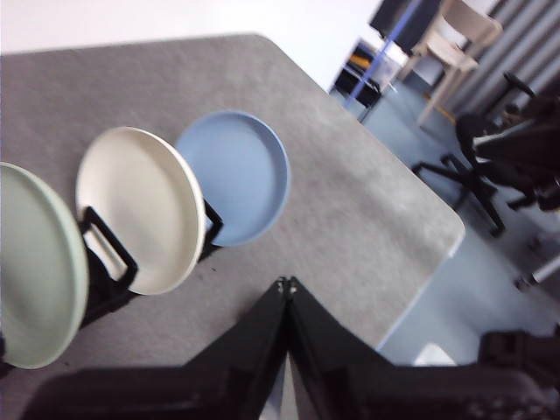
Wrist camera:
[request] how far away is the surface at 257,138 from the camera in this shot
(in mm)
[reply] 586
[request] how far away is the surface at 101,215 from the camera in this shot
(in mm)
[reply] 512
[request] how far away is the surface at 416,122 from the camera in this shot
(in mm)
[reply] 2973
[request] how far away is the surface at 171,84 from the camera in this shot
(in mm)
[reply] 830
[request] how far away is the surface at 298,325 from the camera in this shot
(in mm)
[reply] 97
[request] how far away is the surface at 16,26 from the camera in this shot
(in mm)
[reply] 675
